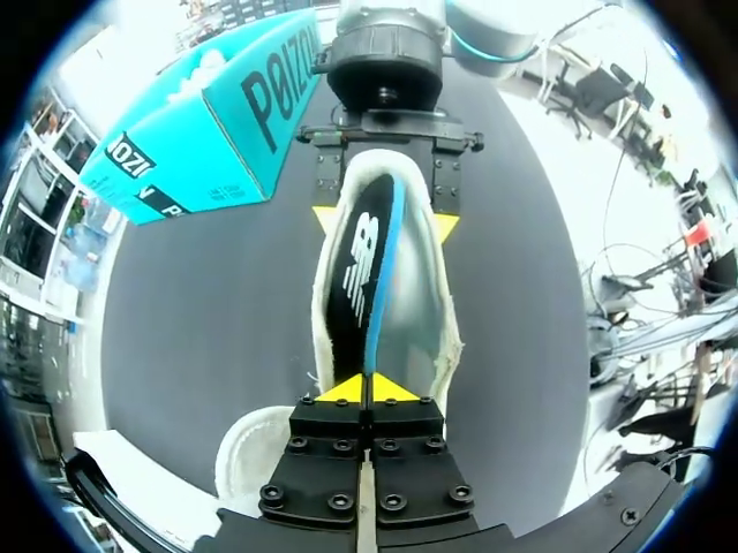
- Guess how far the spot at (x=284, y=236) is from the lens. A rough figure will do. Tell me briefly.
- 24 cm, roughly.
- Please tell me whether the spot at (x=301, y=161) or the spot at (x=258, y=158) is farther from the camera. Answer in a sentence.
- The more distant is the spot at (x=301, y=161).
- depth from camera for the spot at (x=325, y=144)
A rough figure will do. Tell me briefly.
- About 17 cm.
- Estimate the real-world distance between the spot at (x=301, y=161) and the spot at (x=284, y=236). A rough figure will do. Tell me briefly.
- Approximately 11 cm.
